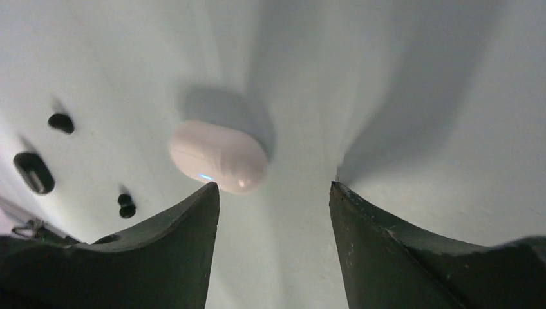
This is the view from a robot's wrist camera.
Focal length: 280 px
Compared with the fingertips, the white case at [217, 156] sits off to the side by 3.0 cm to the left.
The remaining forward travel before the fingers are even with the white case at [217, 156] is 1.2 cm.
